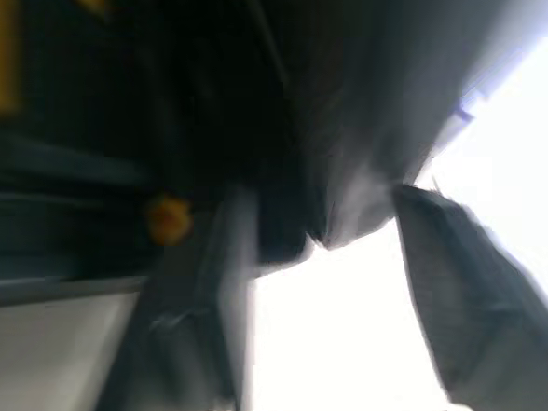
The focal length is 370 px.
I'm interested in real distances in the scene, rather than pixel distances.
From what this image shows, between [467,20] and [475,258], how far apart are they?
0.047m

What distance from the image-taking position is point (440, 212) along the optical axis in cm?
7.3

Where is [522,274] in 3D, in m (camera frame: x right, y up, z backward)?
(0.042, -0.012, -0.061)

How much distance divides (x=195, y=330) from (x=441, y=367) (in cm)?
5.1

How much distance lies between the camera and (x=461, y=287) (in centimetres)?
6.4

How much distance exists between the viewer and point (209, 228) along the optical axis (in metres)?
0.070

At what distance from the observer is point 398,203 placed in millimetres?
88

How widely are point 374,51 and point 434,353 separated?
6.5 centimetres

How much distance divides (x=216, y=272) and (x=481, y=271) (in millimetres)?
45

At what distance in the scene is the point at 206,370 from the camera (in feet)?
0.200

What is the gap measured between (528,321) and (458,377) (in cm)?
2.0

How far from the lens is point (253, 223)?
9.0 cm

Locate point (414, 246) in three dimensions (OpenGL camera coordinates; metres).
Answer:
(0.032, -0.009, -0.082)

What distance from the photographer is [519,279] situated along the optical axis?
0.197ft

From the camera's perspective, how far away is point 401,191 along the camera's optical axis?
88 mm

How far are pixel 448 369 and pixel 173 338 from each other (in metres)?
0.053

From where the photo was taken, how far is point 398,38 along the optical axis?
2.88 inches

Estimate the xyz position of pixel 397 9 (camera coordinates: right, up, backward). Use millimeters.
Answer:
(23, 37, -68)
